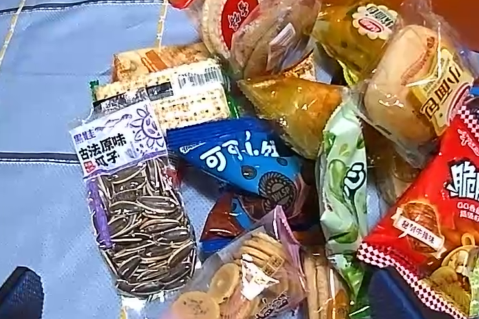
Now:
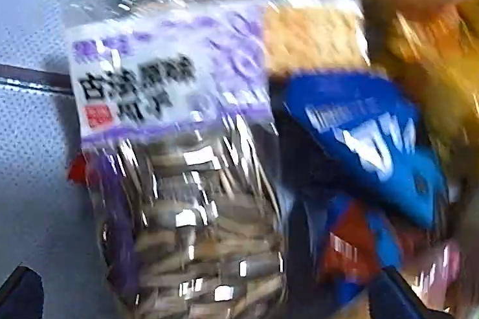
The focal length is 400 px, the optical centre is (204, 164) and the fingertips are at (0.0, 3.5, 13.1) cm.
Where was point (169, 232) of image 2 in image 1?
[123, 216]
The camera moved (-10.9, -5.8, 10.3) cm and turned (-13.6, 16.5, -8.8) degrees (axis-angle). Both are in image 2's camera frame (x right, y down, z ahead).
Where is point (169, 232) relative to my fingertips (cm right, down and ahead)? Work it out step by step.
Same point in image 1: (123, 216)
Lens distortion: small
Corrected for the turn = (123, 216) rotated by (13.6, -16.5, 8.8) degrees = (-9, 97)
Parallax in x = -9 - 169 = -178 px
Pixels from centre = -9 - 204 = -213 px
Depth = (focal length * move right - pixels from centre * move ahead) / parallax = (400 * (-10.9) - (-213) * 10.3) / (-178) = (-4360 - (-2193.9)) / (-178) = -2166.1 / (-178) = 12.2 cm
Right of the camera = (x - centre x) * depth / focal length = (169 - 204) * 12.2 / 400 = -1.1 cm
Down from the camera = (y - centre y) * depth / focal length = (232 - 164) * 12.2 / 400 = 2.1 cm
Offset = (right, down, depth) - fingertips = (-1.1, 2.1, 12.2) - (0.0, 3.5, 13.1) = (-1.1, -1.4, -0.9) cm
Would closing now pinch that exact spot? maybe
